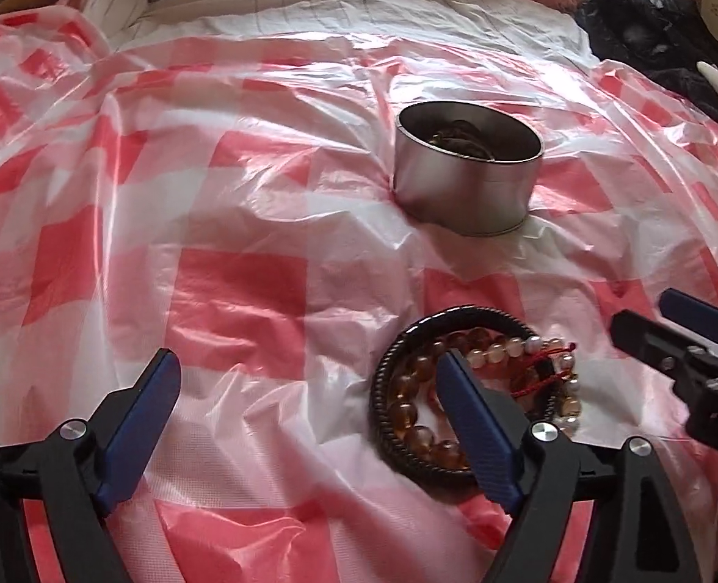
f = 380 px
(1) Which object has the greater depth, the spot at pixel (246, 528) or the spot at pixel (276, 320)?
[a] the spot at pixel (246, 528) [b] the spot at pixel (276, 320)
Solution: b
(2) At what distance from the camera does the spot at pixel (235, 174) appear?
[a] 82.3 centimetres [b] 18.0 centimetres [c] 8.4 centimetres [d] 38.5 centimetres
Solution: b
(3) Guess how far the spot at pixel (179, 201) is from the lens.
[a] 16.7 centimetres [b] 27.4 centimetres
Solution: a
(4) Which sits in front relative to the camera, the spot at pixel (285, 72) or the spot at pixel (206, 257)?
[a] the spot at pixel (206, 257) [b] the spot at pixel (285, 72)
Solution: a
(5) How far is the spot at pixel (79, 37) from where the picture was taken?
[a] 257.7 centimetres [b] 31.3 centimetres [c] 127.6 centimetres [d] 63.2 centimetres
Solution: b
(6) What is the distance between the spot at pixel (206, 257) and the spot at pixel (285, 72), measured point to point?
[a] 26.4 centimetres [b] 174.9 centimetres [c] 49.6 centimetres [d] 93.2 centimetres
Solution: a
